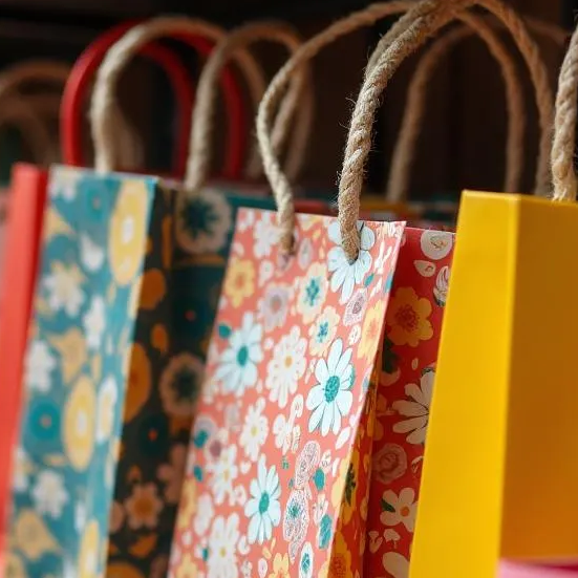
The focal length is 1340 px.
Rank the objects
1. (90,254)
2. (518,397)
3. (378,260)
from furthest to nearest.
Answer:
(90,254) > (378,260) > (518,397)

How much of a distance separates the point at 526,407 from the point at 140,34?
487 mm

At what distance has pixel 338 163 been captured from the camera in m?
1.33

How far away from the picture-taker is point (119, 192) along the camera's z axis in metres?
0.90

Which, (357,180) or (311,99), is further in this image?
(311,99)

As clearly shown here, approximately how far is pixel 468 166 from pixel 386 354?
57 centimetres

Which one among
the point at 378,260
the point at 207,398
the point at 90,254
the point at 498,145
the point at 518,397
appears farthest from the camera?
the point at 498,145

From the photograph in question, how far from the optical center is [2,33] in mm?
1323

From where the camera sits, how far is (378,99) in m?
0.65

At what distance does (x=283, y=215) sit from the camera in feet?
2.40

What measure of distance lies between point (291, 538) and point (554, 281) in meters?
0.23

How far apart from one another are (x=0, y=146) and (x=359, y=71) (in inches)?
19.7

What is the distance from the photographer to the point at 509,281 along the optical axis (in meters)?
0.52

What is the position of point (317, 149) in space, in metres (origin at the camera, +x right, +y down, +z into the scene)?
(0.03, -0.14, 1.38)

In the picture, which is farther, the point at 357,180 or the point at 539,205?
the point at 357,180

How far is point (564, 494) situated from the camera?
521 millimetres

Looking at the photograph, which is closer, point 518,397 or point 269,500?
point 518,397

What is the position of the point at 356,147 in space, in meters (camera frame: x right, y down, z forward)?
(0.03, -0.07, 0.65)

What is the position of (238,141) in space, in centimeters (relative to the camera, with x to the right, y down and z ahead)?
(-4, -12, 106)

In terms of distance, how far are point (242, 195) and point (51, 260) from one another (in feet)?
0.61

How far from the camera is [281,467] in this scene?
2.29 ft

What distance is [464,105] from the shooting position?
3.96ft

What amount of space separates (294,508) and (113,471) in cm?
22
